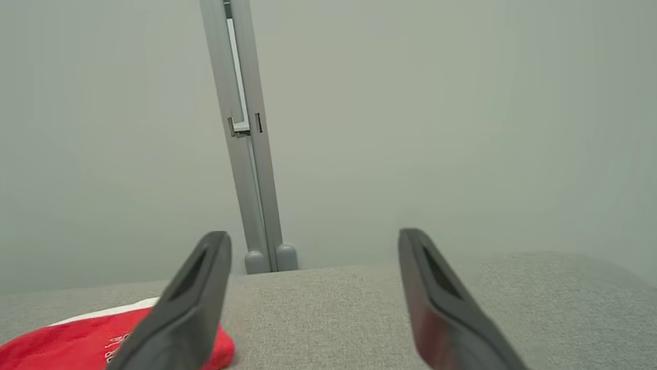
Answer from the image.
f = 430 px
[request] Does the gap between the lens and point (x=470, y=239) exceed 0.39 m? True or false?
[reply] true
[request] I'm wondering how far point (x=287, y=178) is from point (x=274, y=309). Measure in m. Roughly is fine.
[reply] ~0.39 m
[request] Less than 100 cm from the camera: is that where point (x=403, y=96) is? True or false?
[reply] true
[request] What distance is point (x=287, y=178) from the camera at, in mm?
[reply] ~761 mm
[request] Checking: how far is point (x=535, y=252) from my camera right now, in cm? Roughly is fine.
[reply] ~48 cm
